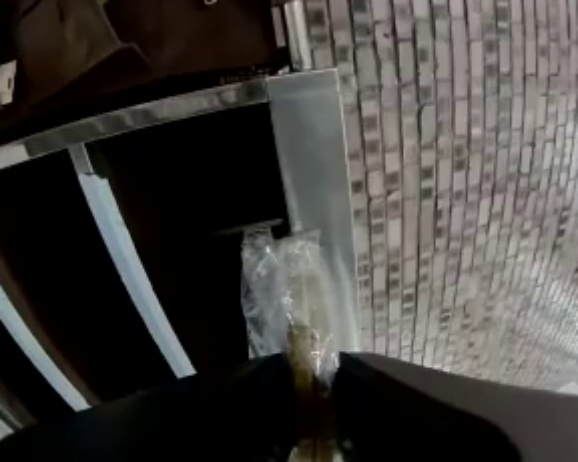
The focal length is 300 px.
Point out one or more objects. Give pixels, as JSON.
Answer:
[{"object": "wrapped slipper", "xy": [296, 306]}]

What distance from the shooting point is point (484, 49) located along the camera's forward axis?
0.702 m

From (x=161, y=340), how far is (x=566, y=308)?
1985mm

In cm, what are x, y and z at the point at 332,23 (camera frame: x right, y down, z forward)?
(10.5, -53.4, 66.4)

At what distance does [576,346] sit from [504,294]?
1.231 m

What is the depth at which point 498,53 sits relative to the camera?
707mm

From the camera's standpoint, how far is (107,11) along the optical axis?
0.251 metres

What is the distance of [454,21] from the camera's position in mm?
665

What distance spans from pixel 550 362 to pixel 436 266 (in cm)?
154.7

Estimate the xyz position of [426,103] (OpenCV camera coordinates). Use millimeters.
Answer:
(400, -369, 777)

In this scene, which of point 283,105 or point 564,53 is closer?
point 283,105

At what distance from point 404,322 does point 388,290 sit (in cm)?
21.4

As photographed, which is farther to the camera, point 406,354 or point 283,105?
point 406,354

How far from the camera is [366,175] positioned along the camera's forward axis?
0.870 metres

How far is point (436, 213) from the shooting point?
95.1 centimetres

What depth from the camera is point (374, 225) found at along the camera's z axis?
3.123 ft

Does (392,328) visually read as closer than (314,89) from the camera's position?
No

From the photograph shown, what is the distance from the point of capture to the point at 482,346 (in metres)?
1.347
